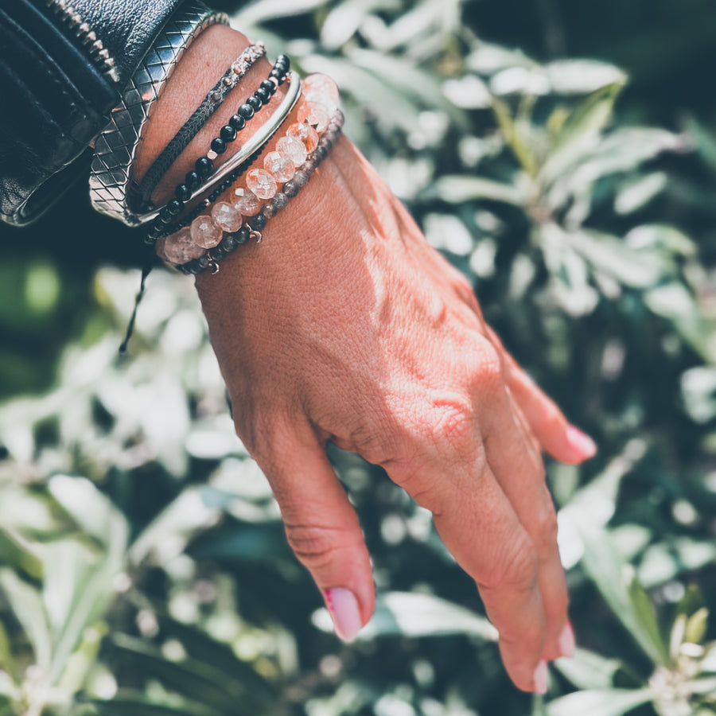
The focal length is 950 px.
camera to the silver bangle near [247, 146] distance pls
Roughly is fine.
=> About 266 millimeters.
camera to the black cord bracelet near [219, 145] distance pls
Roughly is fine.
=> About 265 millimeters.
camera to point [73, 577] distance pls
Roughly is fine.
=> About 354 millimeters.
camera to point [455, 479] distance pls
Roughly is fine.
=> About 277 millimeters.
